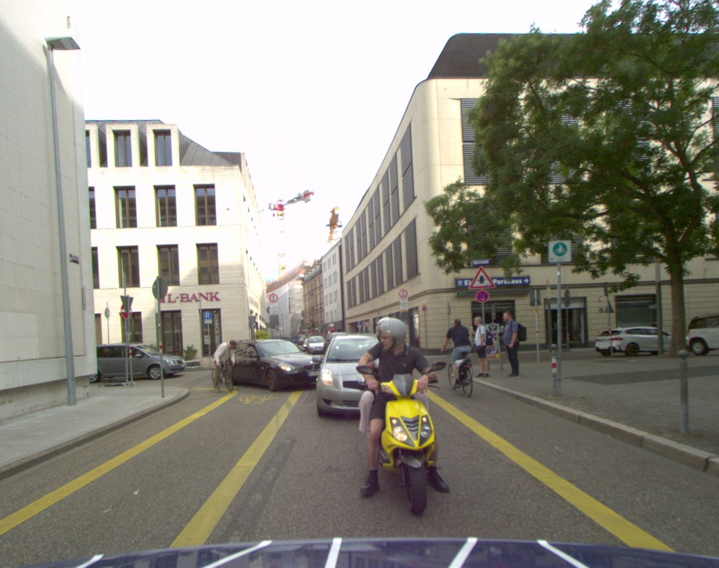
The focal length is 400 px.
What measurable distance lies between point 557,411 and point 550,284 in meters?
21.8

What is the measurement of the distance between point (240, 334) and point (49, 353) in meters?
15.7

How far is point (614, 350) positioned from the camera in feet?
63.9

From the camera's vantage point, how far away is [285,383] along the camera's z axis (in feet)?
33.5

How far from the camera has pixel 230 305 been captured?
80.2 feet

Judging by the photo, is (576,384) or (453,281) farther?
(453,281)

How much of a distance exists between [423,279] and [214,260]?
1500cm

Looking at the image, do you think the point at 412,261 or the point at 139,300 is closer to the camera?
the point at 139,300

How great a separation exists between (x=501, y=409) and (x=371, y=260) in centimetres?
3940

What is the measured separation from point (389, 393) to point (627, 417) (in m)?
4.88

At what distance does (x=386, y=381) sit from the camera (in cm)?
391

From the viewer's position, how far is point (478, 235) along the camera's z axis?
16.4 m

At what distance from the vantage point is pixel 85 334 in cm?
1013

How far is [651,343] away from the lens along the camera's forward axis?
1972 cm

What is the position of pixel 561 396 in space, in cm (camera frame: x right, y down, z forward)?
(427, 240, 846)

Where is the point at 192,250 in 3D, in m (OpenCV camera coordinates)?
(-10.38, -2.00, 24.58)

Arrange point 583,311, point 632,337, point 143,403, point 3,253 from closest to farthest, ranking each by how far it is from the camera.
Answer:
point 3,253 < point 143,403 < point 632,337 < point 583,311

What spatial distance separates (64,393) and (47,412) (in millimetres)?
755

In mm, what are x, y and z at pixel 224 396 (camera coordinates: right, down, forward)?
(-3908, 3260, 11021)

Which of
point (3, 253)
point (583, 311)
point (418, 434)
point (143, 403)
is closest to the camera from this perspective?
point (418, 434)

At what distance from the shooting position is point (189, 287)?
79.6 ft

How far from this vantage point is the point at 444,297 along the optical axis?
2624 centimetres

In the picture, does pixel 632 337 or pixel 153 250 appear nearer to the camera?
pixel 632 337
